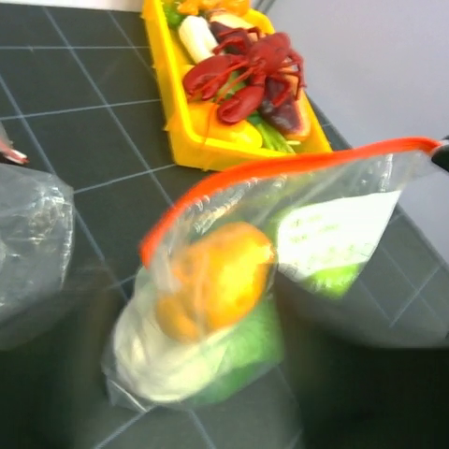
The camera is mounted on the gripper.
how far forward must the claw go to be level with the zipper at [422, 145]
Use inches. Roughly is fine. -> 5
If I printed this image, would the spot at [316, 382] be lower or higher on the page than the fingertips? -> lower
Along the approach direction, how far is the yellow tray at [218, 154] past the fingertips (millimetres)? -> 269
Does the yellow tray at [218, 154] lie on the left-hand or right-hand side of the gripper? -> right
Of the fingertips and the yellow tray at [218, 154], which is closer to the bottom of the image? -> the fingertips
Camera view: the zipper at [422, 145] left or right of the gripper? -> right
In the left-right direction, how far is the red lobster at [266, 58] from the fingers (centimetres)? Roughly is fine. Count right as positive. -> +10
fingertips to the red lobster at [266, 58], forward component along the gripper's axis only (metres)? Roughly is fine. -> 0.41
